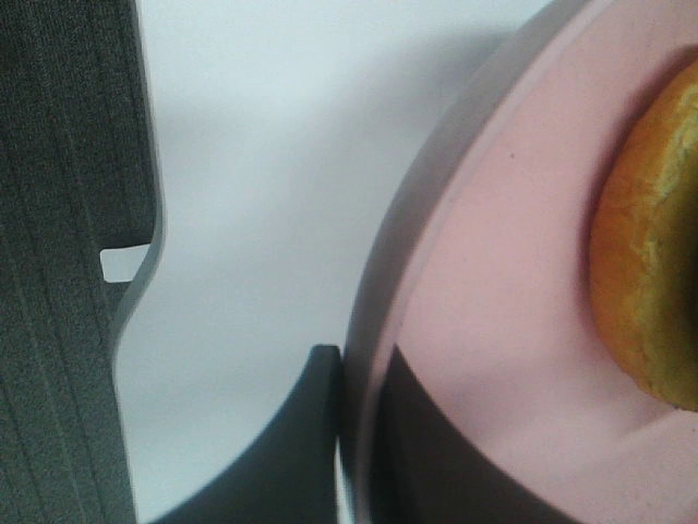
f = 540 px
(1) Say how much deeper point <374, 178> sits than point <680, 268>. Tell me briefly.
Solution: Looks like 8.6 cm.
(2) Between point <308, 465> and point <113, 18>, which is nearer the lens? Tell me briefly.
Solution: point <308, 465>
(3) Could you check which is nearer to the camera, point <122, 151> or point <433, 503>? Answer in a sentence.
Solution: Point <433, 503> is the nearer one.
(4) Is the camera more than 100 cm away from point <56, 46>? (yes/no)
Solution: No.
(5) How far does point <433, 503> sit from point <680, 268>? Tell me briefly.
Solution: About 10.6 cm apart.
